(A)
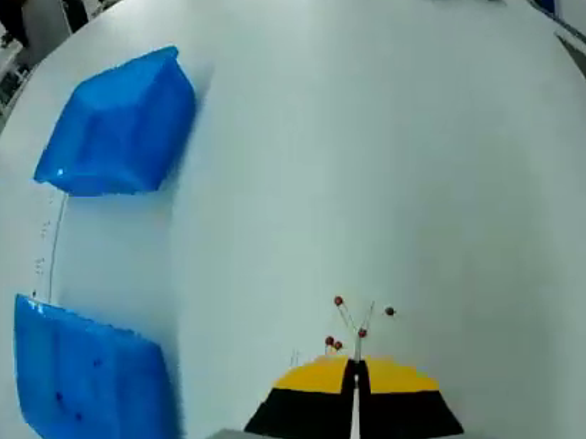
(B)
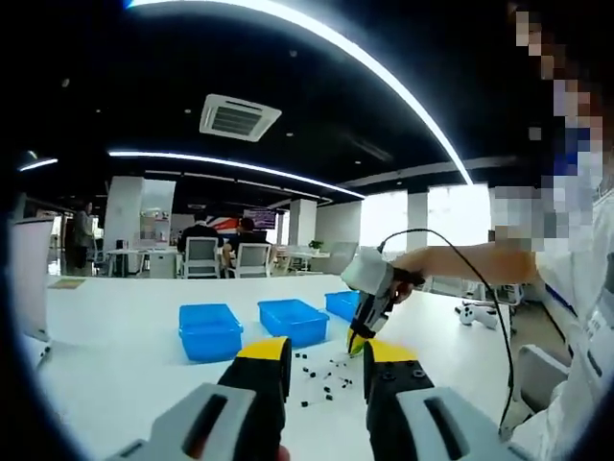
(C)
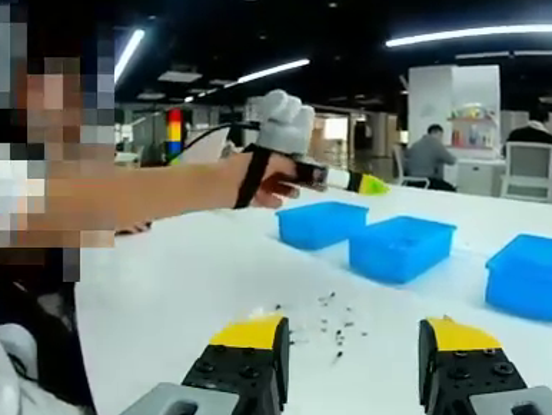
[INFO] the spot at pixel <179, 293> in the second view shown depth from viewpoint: 63.3 centimetres
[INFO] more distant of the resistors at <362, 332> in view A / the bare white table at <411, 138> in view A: the bare white table
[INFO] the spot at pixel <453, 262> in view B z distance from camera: 30.2 centimetres
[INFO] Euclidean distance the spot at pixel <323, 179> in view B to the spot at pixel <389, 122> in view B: 263.6 centimetres
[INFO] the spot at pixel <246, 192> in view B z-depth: 502.3 centimetres
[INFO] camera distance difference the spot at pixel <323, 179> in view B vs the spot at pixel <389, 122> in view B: 247.5 centimetres
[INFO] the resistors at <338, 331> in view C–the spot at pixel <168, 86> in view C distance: 585.4 centimetres
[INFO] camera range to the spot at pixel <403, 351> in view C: 25.8 centimetres
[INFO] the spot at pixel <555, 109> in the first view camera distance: 16.9 centimetres
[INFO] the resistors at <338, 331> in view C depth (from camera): 30.9 centimetres
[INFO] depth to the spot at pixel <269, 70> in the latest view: 478.4 centimetres
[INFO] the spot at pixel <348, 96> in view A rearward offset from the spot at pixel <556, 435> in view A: 11.9 centimetres
